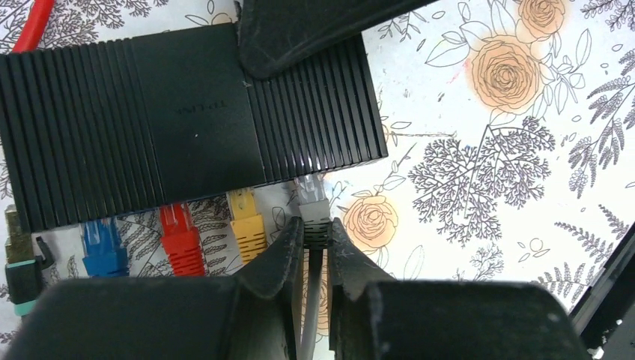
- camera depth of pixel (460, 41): 16.6 cm.
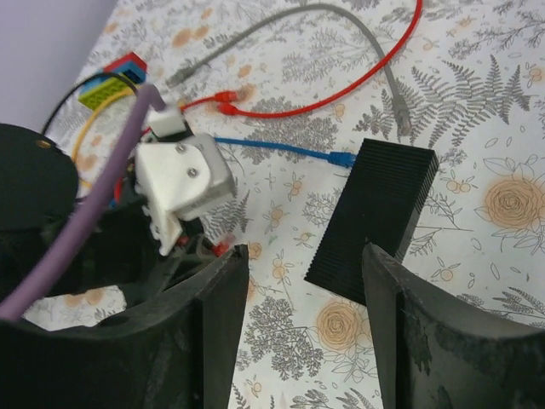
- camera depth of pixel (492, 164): 29.1 cm.
